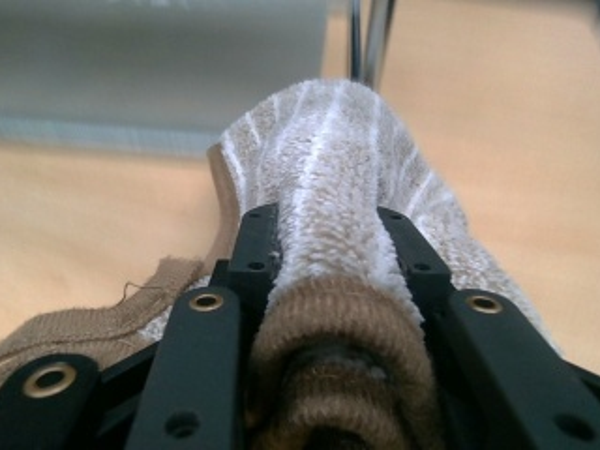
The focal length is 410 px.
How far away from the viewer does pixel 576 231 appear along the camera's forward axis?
0.207 m

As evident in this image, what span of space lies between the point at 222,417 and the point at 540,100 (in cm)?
32.8

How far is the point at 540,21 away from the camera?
0.407 metres

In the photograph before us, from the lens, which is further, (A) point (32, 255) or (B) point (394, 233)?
(A) point (32, 255)

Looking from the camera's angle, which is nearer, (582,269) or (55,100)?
(582,269)

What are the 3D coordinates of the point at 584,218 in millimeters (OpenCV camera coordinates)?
(147, -3, 214)

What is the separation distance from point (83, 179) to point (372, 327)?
0.201 meters

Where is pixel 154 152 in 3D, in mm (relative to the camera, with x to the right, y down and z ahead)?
(-84, -42, 233)

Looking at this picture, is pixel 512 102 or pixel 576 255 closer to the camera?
pixel 576 255

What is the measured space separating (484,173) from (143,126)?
0.675ft

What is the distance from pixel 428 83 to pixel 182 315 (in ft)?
0.958

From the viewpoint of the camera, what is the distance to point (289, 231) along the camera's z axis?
0.091 metres

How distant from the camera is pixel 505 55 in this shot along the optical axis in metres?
0.348

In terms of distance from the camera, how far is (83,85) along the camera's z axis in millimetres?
280

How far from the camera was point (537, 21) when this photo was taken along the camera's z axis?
407mm

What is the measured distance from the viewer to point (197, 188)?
0.703ft

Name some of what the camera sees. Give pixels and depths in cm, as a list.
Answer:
- rolled towel (332, 160): 12.0 cm

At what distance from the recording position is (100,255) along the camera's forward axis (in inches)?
7.10
